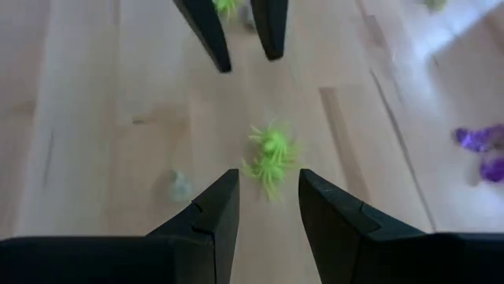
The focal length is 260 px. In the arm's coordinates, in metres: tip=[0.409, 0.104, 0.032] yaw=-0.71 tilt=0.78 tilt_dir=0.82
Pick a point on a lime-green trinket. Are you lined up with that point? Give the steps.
Lime-green trinket: pixel (270, 158)
Going straight down, the gripper lands at: (267, 200)
Offset right in the image ≈ 0.002 m
Offset up in the image ≈ 0.023 m
Image right, in the arm's axes = (cos(yaw), sin(yaw)) = (cos(-0.71), sin(-0.71)) = (0.758, -0.652)
Image up, in the arm's axes = (-sin(yaw), cos(yaw)) = (0.652, 0.758)
Move = offset right · image right + offset up · image up = 0.002 · (0.758, -0.652) + 0.023 · (0.652, 0.758) = (0.017, 0.016) m
New position = tip + move = (0.409, 0.104) + (0.017, 0.016) = (0.426, 0.120) m
Length of the move = √(0.017² + 0.016²) = 0.023 m
Lined up (within 0.02 m)? 0.023 ≥ 0.02, so no
